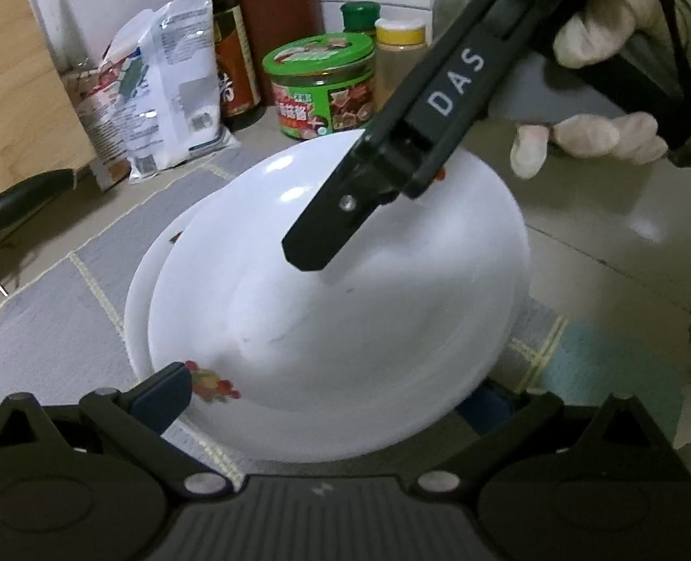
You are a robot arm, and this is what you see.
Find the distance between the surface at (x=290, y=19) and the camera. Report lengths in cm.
34.8 cm.

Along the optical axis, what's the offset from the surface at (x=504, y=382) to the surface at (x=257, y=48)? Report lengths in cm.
17.0 cm.

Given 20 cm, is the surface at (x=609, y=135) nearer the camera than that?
Yes.

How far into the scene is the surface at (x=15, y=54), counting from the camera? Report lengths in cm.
20.0 cm.

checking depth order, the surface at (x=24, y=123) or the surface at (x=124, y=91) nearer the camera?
The surface at (x=24, y=123).

